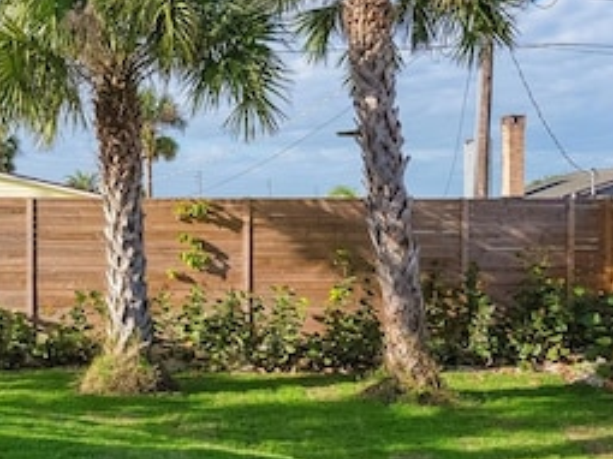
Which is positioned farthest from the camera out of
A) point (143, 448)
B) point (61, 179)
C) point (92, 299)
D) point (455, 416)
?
point (61, 179)

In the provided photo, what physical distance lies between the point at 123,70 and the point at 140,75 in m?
0.21

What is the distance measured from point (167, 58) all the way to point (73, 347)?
3741 mm

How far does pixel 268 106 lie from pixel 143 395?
10.5 ft

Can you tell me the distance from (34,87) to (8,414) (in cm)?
306

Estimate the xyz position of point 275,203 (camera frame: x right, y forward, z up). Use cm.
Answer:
(-40, 991, 32)

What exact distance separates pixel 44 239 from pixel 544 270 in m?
5.93

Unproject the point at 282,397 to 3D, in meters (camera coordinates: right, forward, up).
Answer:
(-0.26, 8.26, -1.67)

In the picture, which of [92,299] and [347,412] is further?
[92,299]

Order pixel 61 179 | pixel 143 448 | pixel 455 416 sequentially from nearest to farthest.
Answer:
pixel 143 448
pixel 455 416
pixel 61 179

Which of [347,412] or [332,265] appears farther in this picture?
[332,265]

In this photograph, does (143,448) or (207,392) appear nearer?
(143,448)

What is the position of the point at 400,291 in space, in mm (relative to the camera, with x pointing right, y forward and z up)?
(864, 8291, -603)

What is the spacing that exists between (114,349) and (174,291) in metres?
1.63

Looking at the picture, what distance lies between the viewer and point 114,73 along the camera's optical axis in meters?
7.76

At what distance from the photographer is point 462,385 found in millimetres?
9026

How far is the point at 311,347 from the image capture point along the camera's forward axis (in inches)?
378

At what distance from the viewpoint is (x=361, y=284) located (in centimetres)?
996

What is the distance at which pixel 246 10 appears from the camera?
792 centimetres

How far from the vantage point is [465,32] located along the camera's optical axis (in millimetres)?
8809

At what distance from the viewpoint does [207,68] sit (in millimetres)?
8046

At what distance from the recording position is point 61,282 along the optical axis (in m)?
9.43

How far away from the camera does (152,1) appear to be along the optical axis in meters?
7.14
